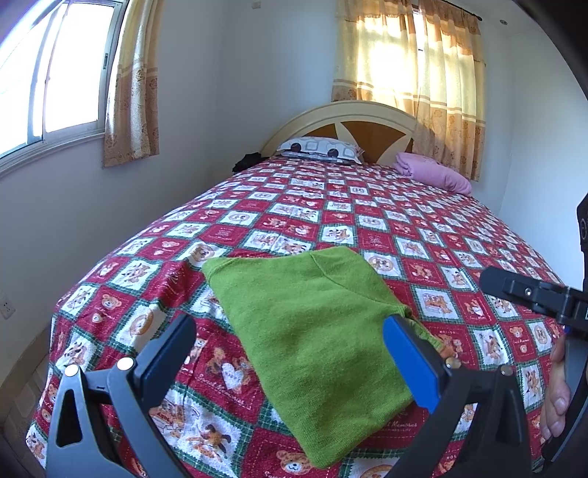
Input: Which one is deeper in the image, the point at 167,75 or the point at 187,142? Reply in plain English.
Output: The more distant is the point at 187,142.
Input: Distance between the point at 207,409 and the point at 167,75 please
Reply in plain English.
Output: They're about 171.4 cm apart.
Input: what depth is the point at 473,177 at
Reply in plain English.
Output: 146.6 cm or so.
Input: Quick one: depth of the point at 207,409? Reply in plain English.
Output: The point at 207,409 sits about 18.1 cm away.
